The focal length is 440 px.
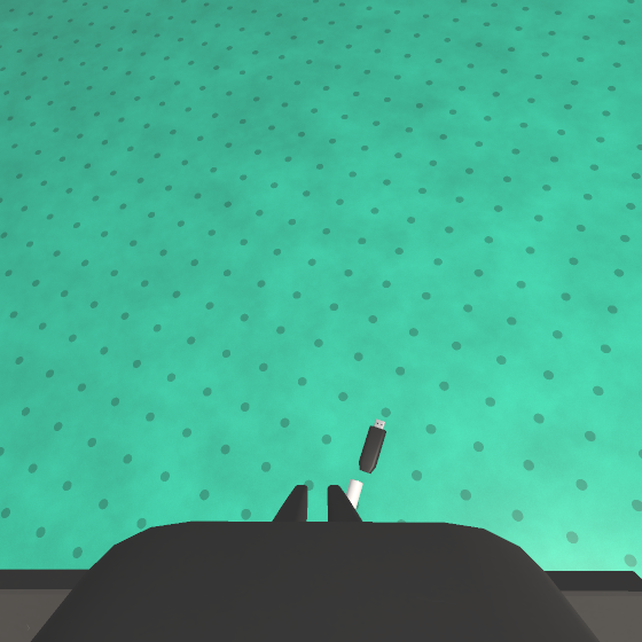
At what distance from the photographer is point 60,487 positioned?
381 millimetres

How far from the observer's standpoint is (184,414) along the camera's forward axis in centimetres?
39.5

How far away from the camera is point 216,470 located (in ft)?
1.22

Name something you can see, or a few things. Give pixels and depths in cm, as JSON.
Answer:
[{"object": "plug", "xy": [372, 447], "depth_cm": 35.8}]

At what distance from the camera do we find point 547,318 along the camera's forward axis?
393 millimetres

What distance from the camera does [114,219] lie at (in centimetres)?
49.5

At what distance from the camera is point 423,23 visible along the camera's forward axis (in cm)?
57.0

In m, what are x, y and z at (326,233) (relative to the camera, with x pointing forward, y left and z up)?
(0.456, -0.005, 0.091)

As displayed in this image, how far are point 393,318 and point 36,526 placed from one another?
35.7cm

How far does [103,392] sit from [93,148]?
0.32 metres

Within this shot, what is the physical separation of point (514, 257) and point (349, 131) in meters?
0.24

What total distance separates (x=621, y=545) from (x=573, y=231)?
273 millimetres

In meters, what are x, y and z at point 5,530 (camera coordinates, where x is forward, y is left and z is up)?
(0.372, 0.267, -0.177)

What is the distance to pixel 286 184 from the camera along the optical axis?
48.8cm

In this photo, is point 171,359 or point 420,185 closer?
point 171,359

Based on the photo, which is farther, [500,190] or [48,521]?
[500,190]

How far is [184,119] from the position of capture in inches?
21.56

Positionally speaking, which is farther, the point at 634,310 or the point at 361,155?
the point at 361,155
